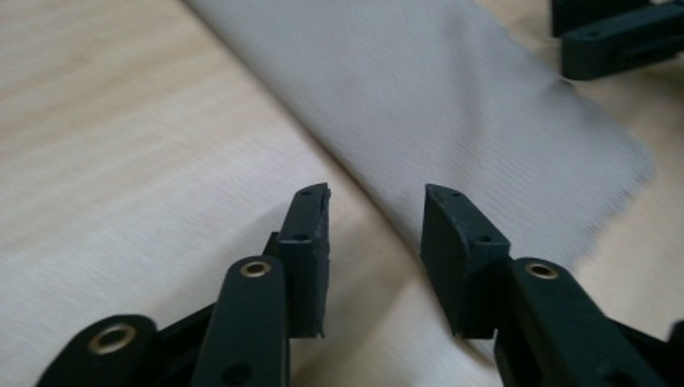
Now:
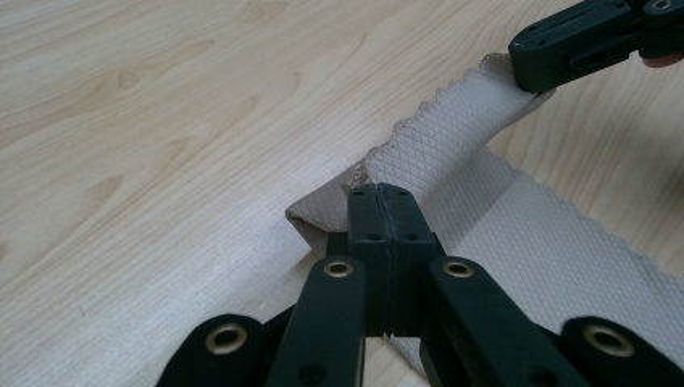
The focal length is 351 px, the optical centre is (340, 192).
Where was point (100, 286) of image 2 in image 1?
out of view
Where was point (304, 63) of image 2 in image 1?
out of view
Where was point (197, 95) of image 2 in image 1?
out of view
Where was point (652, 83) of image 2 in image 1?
out of view
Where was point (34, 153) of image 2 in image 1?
out of view
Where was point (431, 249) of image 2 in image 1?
on the gripper
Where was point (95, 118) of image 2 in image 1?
out of view
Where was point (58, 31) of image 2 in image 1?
out of view
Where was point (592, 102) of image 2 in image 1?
out of view
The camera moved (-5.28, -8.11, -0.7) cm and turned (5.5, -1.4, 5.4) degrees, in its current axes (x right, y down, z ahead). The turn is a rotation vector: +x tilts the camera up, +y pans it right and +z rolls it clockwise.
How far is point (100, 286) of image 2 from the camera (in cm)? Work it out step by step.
In image 1: out of view, so can't triangulate
Depth by eye ≈ 14.1 cm
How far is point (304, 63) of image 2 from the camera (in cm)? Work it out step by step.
In image 1: out of view, so can't triangulate
Depth by eye ≈ 22.5 cm
